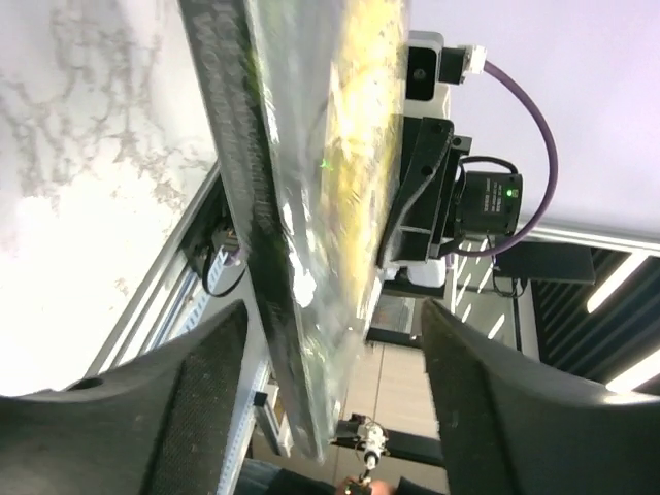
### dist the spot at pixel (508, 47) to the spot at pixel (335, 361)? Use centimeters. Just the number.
60.2

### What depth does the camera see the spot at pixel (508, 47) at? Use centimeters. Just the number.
59.1

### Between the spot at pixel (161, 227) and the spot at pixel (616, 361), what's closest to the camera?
spot at pixel (161, 227)

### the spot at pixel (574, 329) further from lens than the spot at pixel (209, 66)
Yes

